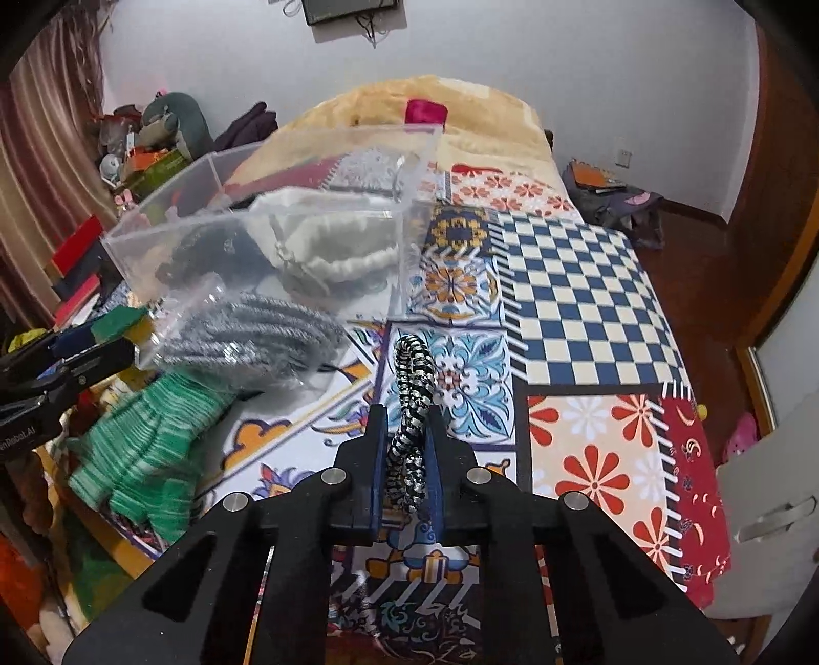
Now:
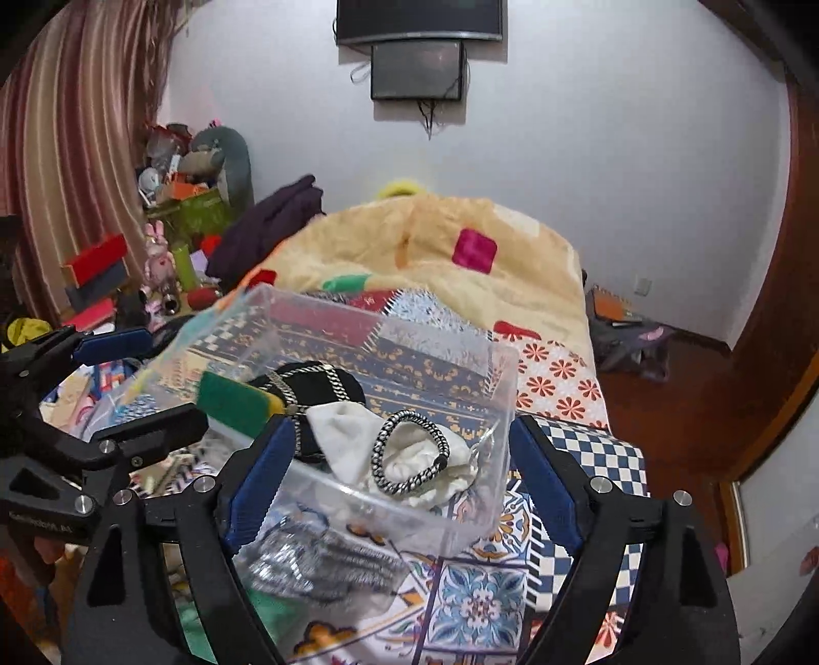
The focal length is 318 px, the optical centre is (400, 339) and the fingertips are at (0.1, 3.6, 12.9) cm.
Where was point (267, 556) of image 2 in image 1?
[185, 326]
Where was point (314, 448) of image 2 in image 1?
[251, 245]
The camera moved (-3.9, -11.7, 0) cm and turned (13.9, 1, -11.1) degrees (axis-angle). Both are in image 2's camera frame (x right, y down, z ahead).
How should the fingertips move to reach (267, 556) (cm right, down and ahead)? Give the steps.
Same point in image 1: (185, 326)
Lens distortion: too large to triangulate
Estimated depth ≈ 13.6 cm
Right of the camera ≈ -7.5 cm
Down from the camera ≈ 12.2 cm
Offset = (right, down, depth) - fingertips = (-7.5, 12.2, 13.6) - (0.1, 3.6, 12.9) = (-7.6, 8.6, 0.7) cm
Between the fingers? no
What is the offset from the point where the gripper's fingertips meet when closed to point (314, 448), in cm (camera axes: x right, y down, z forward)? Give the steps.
Same point in image 1: (251, 245)
Lens distortion: too large to triangulate
Estimated depth ≈ 21.9 cm
Right of the camera ≈ -6.3 cm
Down from the camera ≈ 8.1 cm
Offset = (right, down, depth) - fingertips = (-6.3, 8.1, 21.9) - (0.1, 3.6, 12.9) = (-6.4, 4.5, 9.0) cm
Between the fingers? no
